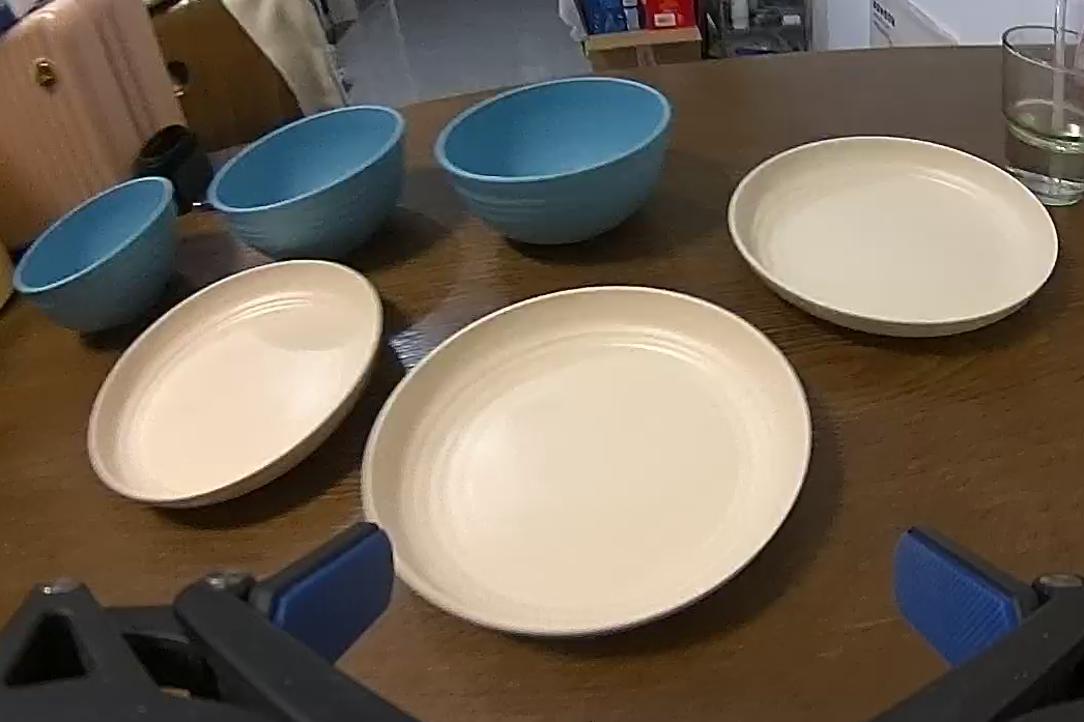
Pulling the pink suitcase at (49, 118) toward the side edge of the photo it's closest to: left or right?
left
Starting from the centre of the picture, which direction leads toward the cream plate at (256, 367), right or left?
left
